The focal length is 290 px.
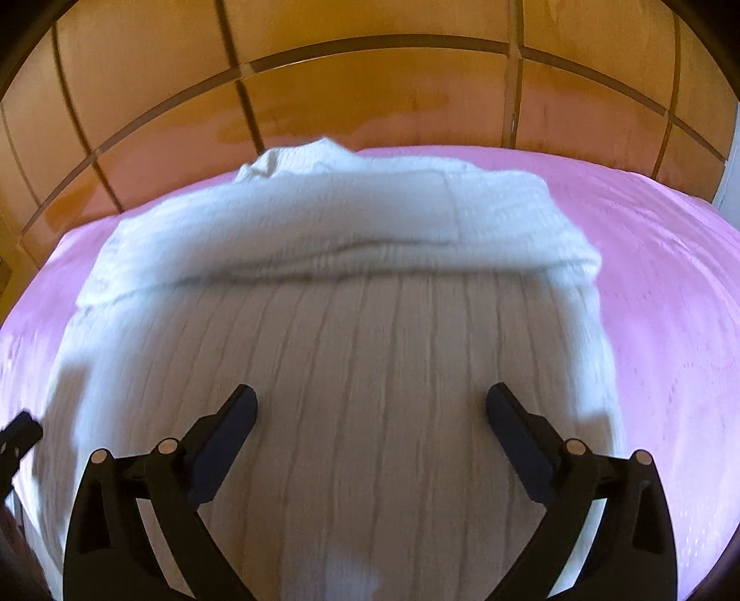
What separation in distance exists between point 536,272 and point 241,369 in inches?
6.79

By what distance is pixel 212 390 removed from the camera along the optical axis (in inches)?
4.98

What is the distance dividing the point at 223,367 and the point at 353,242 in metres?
0.102

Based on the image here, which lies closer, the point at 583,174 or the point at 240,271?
the point at 240,271

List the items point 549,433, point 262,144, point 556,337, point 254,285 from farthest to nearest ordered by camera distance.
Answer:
point 262,144, point 254,285, point 556,337, point 549,433

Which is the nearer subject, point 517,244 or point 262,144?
point 517,244

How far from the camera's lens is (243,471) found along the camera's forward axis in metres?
0.100

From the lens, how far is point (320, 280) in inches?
6.37

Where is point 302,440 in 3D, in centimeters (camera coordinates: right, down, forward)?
(-2.7, 5.6, 10.8)

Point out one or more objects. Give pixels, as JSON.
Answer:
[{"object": "folded band", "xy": [333, 231]}]

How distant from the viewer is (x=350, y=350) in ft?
0.439

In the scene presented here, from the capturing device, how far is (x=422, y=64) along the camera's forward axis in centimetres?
26.9

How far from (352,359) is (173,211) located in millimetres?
223

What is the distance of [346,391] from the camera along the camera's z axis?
121mm

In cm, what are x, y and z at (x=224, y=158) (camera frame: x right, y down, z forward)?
(-23.2, -24.1, 38.0)

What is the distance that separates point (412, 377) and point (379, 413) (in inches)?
0.87

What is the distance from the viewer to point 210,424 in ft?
0.255

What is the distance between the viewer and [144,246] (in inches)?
7.71
